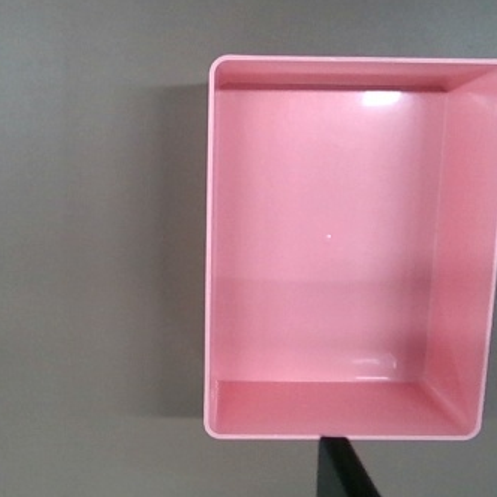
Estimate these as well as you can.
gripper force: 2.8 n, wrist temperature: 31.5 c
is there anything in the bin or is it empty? it's empty
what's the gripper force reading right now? 2.8 n
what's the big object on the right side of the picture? it's a pink plastic bin.
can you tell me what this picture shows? a pink rectangular bin seen from above on a plain grey surface, with a dark piece poking in at the bottom edge.
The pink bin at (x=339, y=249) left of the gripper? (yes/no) No.
